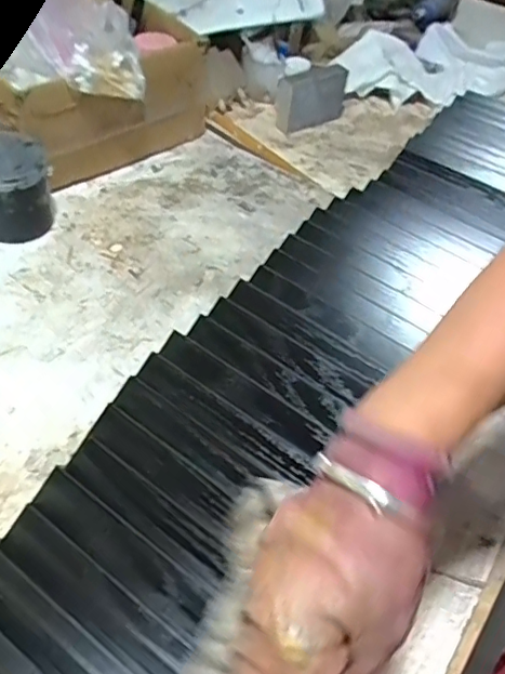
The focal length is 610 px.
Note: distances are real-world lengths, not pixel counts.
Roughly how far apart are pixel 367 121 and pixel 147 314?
56.0 centimetres

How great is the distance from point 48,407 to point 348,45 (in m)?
0.848

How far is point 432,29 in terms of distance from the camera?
109.6 cm

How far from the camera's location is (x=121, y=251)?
650mm

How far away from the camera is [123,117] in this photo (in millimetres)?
700

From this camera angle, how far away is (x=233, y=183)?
30.23 inches

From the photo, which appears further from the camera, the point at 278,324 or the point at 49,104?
the point at 49,104

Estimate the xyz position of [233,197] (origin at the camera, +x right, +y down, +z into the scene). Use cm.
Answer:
(-2.4, -16.9, 74.7)

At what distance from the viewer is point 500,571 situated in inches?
17.63

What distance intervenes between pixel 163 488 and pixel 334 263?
0.901 feet

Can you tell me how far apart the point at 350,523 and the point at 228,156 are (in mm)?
643

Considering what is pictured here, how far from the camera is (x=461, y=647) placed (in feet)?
1.333

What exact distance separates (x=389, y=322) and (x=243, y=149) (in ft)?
1.359

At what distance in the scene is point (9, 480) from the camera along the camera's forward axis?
45.2 centimetres

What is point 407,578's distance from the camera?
250 millimetres

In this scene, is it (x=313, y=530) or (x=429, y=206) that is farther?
(x=429, y=206)

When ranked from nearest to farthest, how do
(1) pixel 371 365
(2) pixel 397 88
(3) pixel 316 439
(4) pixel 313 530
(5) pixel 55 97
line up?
1. (4) pixel 313 530
2. (3) pixel 316 439
3. (1) pixel 371 365
4. (5) pixel 55 97
5. (2) pixel 397 88

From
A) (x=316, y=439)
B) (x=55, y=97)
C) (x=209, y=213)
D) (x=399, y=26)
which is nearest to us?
(x=316, y=439)

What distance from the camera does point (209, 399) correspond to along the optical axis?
1.467ft

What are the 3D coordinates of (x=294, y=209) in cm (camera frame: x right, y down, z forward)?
(5.0, -15.2, 73.4)

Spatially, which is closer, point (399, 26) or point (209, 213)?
point (209, 213)

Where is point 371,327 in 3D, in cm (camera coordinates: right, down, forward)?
(10.1, -0.8, 52.0)

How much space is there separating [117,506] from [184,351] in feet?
0.445
